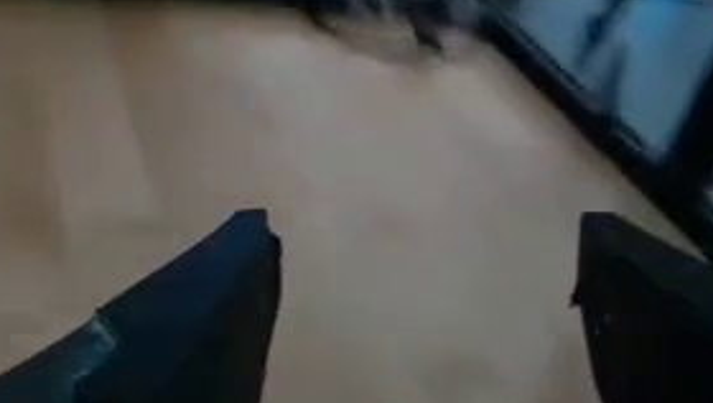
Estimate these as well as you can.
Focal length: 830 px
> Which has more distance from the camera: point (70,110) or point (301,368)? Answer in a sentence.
The more distant is point (70,110).
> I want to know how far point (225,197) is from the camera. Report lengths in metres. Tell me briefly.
0.418 meters.
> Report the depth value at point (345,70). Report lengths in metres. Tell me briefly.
0.567 meters.
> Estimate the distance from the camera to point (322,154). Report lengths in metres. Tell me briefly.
Around 0.474 meters.
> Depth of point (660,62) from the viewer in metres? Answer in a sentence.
Its depth is about 0.539 meters.
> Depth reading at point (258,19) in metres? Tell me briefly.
Depth: 0.601 meters.
